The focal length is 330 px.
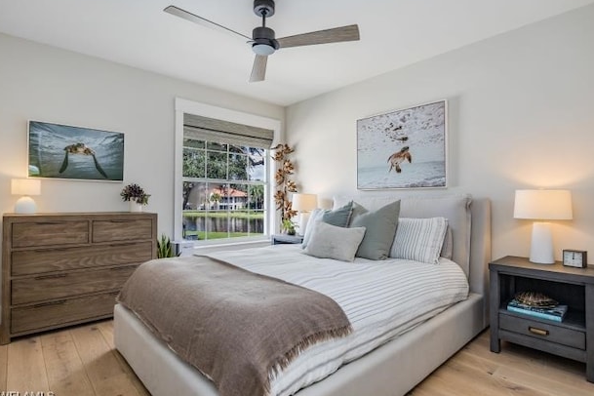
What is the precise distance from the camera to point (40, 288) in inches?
106

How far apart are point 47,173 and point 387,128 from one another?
341 cm

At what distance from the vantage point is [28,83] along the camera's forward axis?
298cm

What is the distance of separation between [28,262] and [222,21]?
2491 millimetres

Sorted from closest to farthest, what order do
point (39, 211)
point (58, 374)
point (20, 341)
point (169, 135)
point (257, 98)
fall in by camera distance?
point (58, 374) → point (20, 341) → point (39, 211) → point (169, 135) → point (257, 98)

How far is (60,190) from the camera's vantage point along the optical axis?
3137 mm

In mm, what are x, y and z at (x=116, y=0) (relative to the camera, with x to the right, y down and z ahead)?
(-1299, -1423, 2362)

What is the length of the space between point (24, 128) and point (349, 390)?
344 centimetres

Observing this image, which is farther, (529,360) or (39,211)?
(39,211)

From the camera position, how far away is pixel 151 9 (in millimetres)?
2466

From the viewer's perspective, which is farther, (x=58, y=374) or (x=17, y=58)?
(x=17, y=58)

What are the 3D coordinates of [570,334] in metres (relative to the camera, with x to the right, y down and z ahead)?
(1.75, 0.87, 2.06)

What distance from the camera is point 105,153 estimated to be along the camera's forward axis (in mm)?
3365

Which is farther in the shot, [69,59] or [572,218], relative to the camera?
[69,59]

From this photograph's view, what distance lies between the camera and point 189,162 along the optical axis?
410 cm

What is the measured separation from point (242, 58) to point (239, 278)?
2328 mm

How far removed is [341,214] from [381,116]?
4.38ft

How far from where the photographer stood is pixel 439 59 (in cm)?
322

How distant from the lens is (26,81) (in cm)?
298

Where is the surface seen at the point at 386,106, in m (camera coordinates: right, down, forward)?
(1.01, -1.02, 3.65)

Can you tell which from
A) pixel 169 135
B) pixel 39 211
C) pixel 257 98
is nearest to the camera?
pixel 39 211

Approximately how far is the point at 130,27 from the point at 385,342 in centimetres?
305

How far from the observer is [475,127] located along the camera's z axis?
9.75 ft
